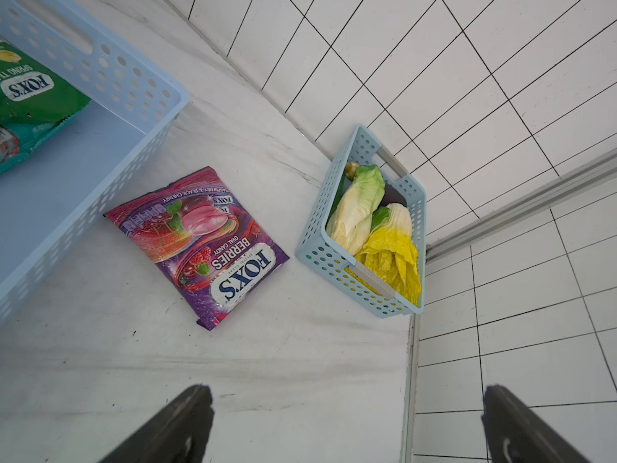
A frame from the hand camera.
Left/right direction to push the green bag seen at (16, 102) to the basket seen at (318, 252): right.
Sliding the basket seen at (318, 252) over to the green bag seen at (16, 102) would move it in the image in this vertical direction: up.
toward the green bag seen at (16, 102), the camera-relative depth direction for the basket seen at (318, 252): closer
